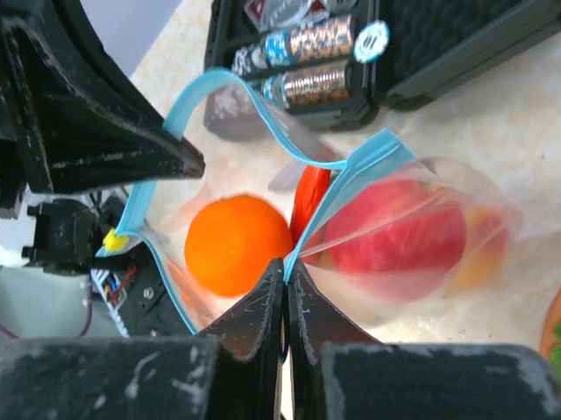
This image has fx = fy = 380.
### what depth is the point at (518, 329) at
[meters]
approx. 0.308 meters

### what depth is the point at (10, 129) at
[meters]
approx. 0.148 meters

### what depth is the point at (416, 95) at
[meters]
approx. 0.326 meters

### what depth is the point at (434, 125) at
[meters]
approx. 0.380 meters

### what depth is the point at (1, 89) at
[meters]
approx. 0.134 meters

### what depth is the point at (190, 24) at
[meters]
approx. 0.609 meters

